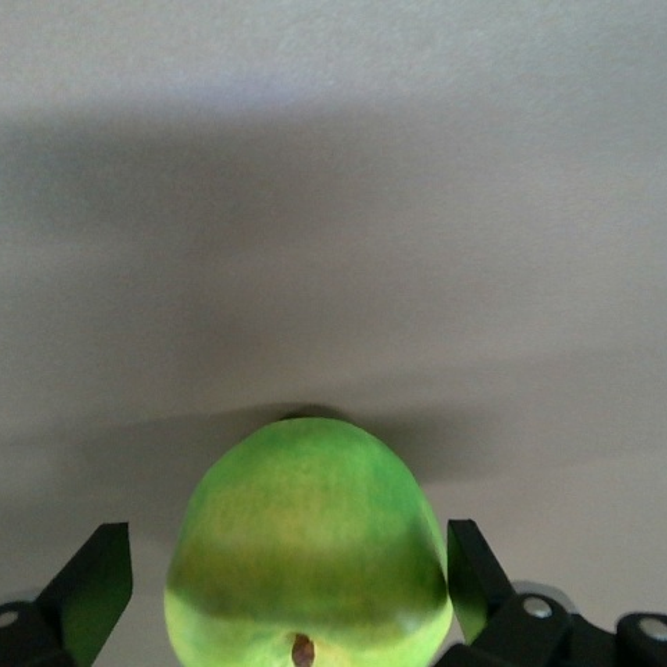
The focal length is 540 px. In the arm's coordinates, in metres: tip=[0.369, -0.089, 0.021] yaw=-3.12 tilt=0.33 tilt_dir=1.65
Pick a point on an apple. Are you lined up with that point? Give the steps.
Apple: pixel (309, 549)
Going straight down, the gripper lands at: (288, 531)
Gap right in the image ≈ 0.006 m
Gap up in the image ≈ 0.022 m (as if seen from straight overhead; perspective puts the point's pixel below the landing spot)
Image right, in the arm's axes = (cos(yaw), sin(yaw)) = (cos(-3.12), sin(-3.12)) = (-1.000, -0.022)
Image up, in the arm's axes = (-sin(yaw), cos(yaw)) = (0.022, -1.000)
Move = gap right * image right + gap up * image up = 0.006 * (-1.000, -0.022) + 0.022 * (0.022, -1.000) = (-0.006, -0.022) m
New position = tip + move = (0.369, -0.089) + (-0.006, -0.022) = (0.363, -0.111) m
Distance to move = sqrt((-0.006)^2 + (-0.022)^2) = 0.023 m
Lined up (within 0.02 m)? 0.023 >= 0.02, so no
